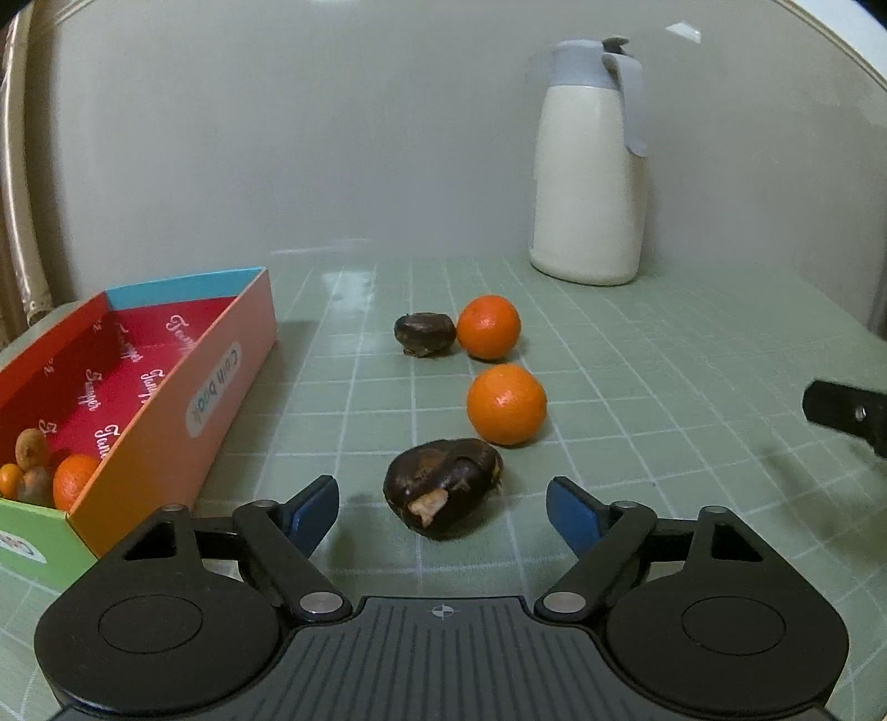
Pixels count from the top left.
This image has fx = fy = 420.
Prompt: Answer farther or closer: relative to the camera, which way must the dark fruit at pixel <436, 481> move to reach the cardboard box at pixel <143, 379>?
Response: farther

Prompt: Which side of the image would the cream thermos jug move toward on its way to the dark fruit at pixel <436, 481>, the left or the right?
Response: left

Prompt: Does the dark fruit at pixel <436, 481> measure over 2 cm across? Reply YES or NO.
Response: YES.

